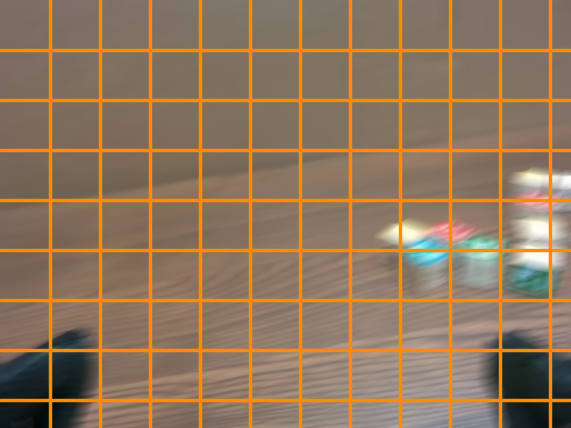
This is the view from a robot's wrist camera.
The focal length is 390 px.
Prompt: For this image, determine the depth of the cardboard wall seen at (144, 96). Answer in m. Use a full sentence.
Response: The image puts the cardboard wall seen at (144, 96) at a depth of 0.565 m.

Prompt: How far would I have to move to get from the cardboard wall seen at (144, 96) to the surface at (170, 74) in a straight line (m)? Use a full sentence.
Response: The straight-line distance between the cardboard wall seen at (144, 96) and the surface at (170, 74) is 0.053 m.

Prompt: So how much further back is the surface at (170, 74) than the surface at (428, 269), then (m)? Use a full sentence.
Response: The offset in depth of the surface at (170, 74) relative to the surface at (428, 269) is 0.227 m.

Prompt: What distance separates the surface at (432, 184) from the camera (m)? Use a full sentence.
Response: In this image, the depth of the surface at (432, 184) is roughly 0.498 m.

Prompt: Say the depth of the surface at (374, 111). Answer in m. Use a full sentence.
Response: The range from the camera to the surface at (374, 111) is 0.596 m.

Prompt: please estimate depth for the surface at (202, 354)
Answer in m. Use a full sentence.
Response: In this image, the depth of the surface at (202, 354) is roughly 0.308 m.

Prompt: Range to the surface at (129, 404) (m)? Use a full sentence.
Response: In camera coordinates, the surface at (129, 404) has a depth of 0.277 m.

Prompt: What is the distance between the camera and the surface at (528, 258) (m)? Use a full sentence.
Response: Measured from the camera, the surface at (528, 258) is 0.311 m away.

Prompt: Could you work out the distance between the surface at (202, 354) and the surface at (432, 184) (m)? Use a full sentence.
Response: The distance from the surface at (202, 354) to the surface at (432, 184) is 0.352 m.

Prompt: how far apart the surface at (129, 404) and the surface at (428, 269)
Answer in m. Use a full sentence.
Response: The straight-line distance between the surface at (129, 404) and the surface at (428, 269) is 0.255 m.

